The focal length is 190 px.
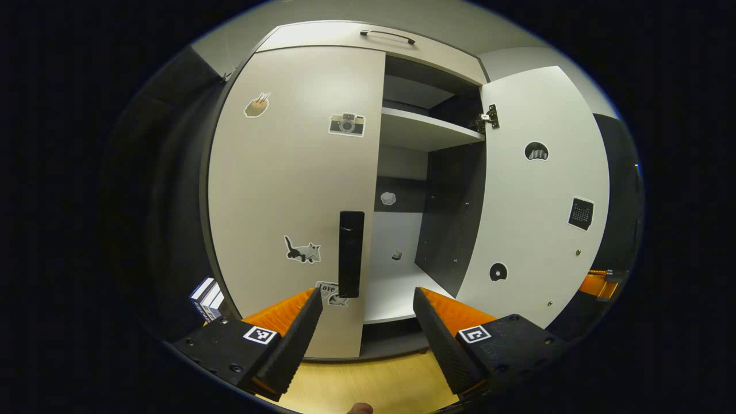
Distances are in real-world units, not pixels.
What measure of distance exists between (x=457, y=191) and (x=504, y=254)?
22.0 centimetres

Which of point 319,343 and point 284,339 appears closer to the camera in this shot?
point 284,339

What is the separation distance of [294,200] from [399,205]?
1.337 ft

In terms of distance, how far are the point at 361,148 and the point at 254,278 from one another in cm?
27.9

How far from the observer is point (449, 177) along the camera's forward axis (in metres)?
0.457

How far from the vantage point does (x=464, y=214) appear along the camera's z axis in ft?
1.285

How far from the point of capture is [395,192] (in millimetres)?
573

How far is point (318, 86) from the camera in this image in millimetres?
208

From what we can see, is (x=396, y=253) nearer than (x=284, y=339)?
No

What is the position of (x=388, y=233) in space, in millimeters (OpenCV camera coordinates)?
(68, 90, 598)

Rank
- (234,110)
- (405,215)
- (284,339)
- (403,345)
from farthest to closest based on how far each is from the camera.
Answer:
1. (405,215)
2. (403,345)
3. (234,110)
4. (284,339)

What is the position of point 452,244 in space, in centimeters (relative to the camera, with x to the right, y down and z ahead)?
(21.8, 10.2, 43.2)

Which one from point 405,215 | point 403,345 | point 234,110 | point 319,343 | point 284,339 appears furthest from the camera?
point 405,215

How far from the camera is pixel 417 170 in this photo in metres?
0.575

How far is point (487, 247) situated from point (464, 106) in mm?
389

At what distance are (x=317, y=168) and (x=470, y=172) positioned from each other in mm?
336

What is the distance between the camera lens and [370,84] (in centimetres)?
22.3

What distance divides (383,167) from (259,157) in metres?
0.398

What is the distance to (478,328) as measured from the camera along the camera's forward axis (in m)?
0.062

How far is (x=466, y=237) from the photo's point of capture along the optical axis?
379mm

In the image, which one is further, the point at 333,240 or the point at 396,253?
the point at 396,253

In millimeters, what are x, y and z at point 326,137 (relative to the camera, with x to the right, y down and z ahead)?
(-56, -110, 226)

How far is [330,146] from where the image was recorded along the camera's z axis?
0.752ft
